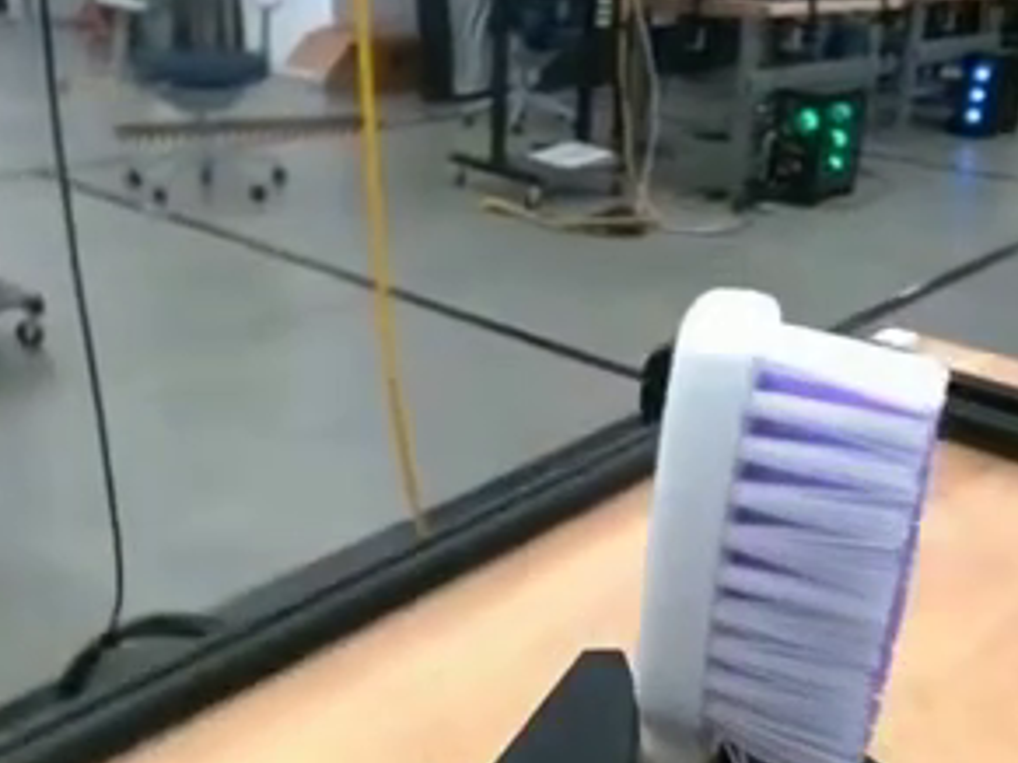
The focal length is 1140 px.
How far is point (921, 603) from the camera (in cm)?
53.6
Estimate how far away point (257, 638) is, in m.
0.462
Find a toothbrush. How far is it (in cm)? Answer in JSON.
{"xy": [802, 407], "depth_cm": 7.6}
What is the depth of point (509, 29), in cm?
512.5
